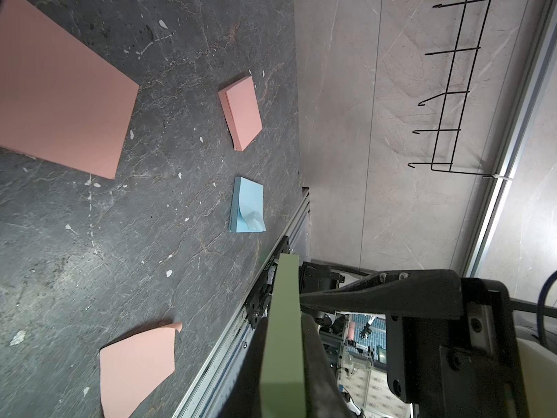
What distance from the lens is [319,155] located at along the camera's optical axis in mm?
681

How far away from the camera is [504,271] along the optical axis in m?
0.626

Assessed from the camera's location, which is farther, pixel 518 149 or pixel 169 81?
pixel 518 149

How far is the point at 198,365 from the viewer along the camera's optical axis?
0.318 m

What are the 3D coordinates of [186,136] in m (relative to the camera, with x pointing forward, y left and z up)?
(0.250, 0.098, 0.073)

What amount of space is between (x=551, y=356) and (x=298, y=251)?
0.610 m

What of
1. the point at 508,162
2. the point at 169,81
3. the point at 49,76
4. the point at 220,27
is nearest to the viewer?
the point at 49,76

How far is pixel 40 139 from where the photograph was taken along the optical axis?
144 millimetres

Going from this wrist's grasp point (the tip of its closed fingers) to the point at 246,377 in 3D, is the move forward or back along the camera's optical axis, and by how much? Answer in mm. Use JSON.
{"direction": "back", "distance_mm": 29}

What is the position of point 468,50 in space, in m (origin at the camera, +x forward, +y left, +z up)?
(0.456, -0.390, 0.305)

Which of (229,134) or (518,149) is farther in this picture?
(518,149)

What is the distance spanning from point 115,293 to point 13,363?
6.1 cm

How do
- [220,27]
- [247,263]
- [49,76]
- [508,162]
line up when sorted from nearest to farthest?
[49,76] < [220,27] < [247,263] < [508,162]

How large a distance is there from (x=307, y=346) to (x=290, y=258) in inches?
1.68

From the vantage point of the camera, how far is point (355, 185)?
2.232 ft

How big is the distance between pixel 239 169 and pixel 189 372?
0.847 ft

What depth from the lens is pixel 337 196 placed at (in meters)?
0.721

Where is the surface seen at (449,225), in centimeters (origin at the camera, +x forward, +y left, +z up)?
(62.7, -47.1, -4.1)

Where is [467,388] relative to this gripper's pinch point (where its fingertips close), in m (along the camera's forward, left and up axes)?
(0.006, -0.080, -0.027)

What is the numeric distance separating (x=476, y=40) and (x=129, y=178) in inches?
25.49

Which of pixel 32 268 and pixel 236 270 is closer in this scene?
pixel 32 268

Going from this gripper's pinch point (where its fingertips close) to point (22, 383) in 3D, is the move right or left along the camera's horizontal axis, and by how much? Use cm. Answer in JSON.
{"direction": "left", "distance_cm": 16.1}

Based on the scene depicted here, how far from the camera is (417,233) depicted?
26.60 inches

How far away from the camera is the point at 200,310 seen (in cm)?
30.7

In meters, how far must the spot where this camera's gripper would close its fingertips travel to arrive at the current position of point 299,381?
0.040

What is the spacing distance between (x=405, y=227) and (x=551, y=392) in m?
0.657

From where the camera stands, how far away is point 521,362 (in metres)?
0.091
